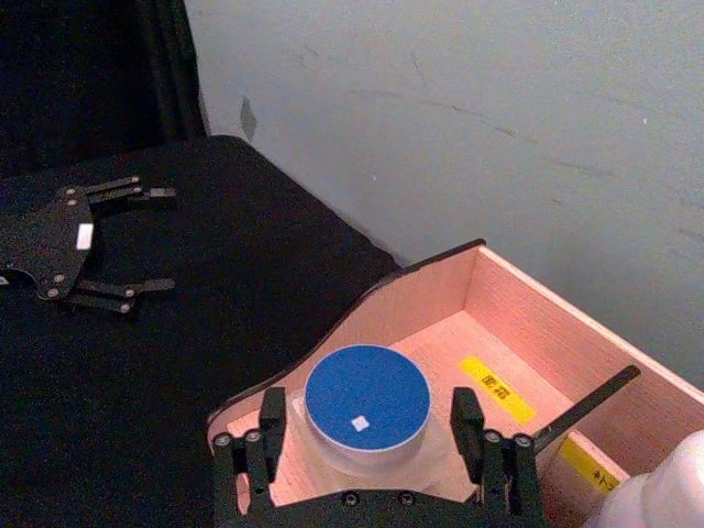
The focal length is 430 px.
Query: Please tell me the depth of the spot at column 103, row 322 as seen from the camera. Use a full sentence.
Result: The z-distance from the camera to the spot at column 103, row 322 is 40.6 centimeters.
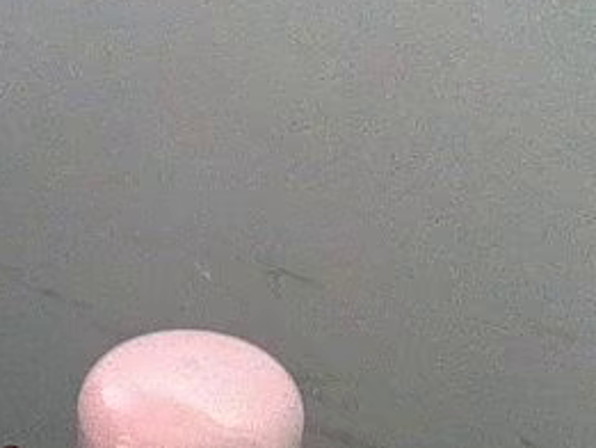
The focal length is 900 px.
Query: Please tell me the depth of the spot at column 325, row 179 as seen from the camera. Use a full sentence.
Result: The z-distance from the camera to the spot at column 325, row 179 is 35.2 centimeters.
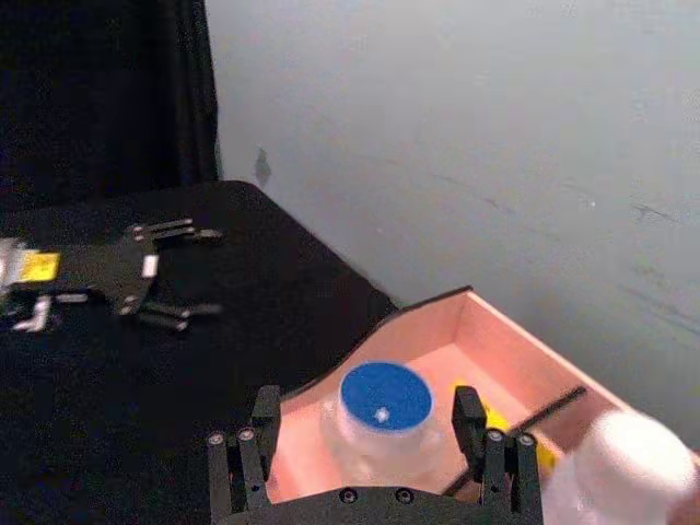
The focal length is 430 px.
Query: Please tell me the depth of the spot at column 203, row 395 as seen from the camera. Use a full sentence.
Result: The z-distance from the camera to the spot at column 203, row 395 is 40.5 centimeters.
